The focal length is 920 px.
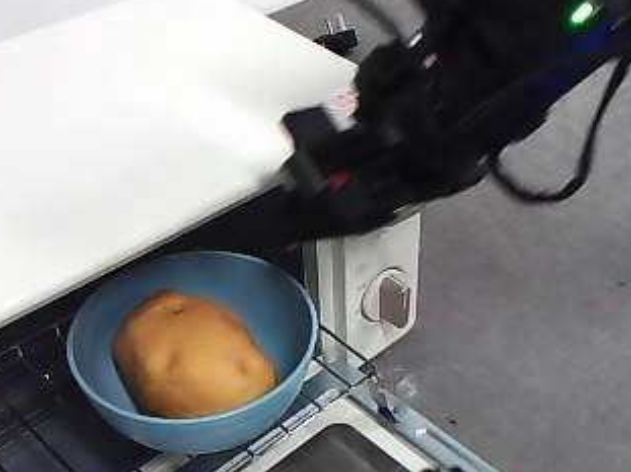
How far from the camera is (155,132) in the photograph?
1.611 feet

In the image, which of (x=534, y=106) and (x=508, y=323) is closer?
(x=534, y=106)

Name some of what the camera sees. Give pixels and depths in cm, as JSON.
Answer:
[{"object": "potato", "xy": [193, 353], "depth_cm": 46.7}, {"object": "bowl", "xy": [297, 337], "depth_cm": 50.9}]

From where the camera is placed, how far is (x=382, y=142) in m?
0.426

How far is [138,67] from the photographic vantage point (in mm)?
547

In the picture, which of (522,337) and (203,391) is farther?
(522,337)

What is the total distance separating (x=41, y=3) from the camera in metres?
0.901

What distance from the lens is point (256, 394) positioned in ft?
1.551

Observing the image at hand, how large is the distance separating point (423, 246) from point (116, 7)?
287mm

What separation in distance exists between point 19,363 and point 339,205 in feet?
0.860

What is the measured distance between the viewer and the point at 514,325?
0.663m

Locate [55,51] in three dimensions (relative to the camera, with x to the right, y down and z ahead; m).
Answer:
(-0.145, -0.104, 0.563)

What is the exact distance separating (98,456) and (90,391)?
10.3 centimetres

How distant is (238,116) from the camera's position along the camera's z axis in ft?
1.644

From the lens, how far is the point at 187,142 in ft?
1.584

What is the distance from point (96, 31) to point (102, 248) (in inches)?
8.33

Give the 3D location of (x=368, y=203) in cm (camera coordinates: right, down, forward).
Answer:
(2.5, -1.6, 44.1)

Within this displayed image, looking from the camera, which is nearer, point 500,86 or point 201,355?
point 500,86
